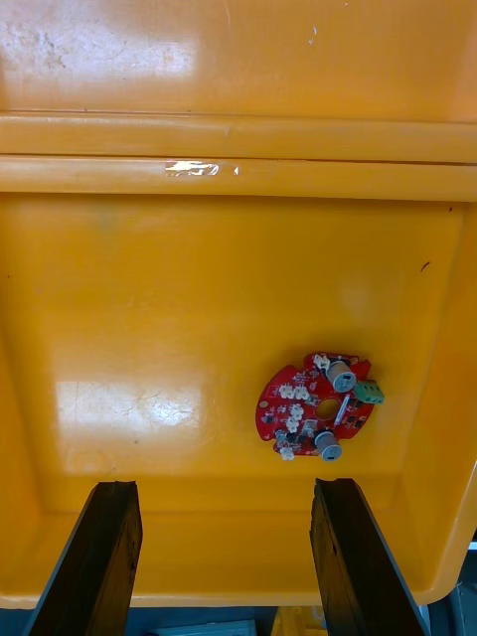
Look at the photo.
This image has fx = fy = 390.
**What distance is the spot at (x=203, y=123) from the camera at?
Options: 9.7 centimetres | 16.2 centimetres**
16.2 centimetres

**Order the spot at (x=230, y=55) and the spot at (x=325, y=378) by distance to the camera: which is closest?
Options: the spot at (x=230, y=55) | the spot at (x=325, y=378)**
the spot at (x=230, y=55)

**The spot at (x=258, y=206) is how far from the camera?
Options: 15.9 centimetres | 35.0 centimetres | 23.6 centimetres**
23.6 centimetres

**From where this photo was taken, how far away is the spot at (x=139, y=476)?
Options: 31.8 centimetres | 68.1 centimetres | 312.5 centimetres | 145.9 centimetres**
31.8 centimetres

